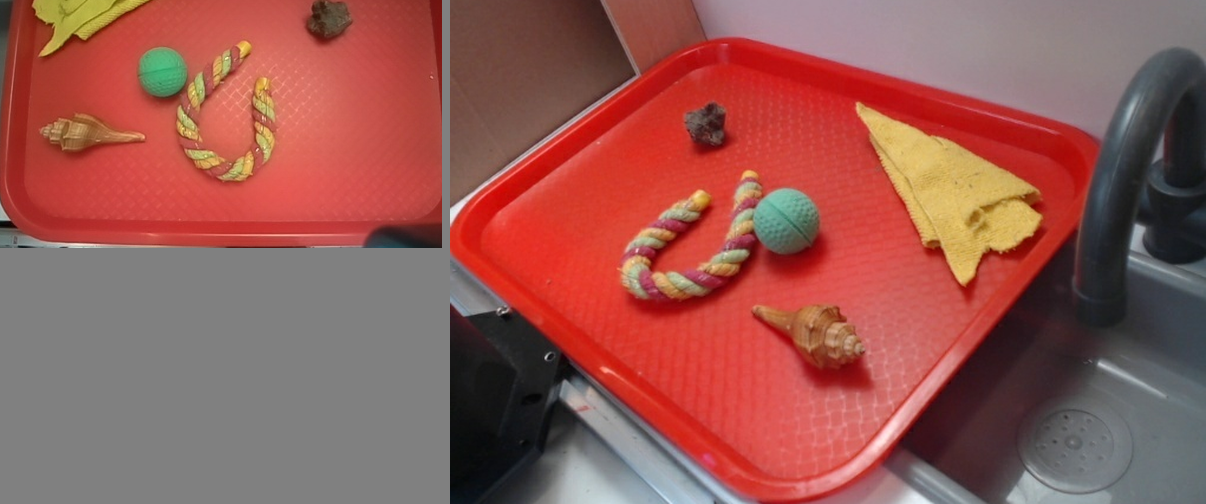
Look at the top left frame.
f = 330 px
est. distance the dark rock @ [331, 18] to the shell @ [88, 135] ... 9 inches
